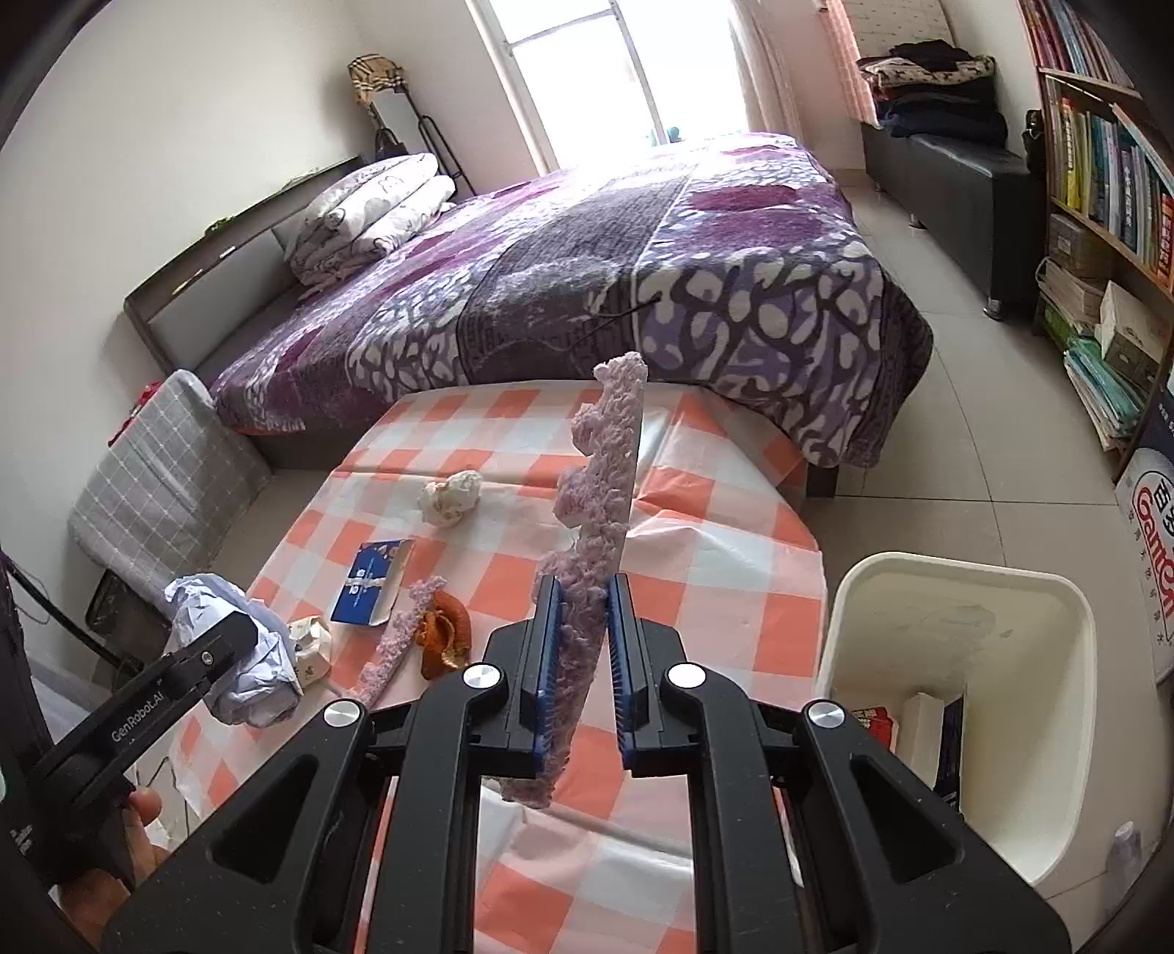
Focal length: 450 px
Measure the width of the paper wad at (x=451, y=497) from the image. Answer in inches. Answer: 1.6 inches.
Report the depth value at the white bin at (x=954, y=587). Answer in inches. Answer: 9.3 inches.
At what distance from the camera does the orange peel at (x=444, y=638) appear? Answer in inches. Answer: 12.5 inches.
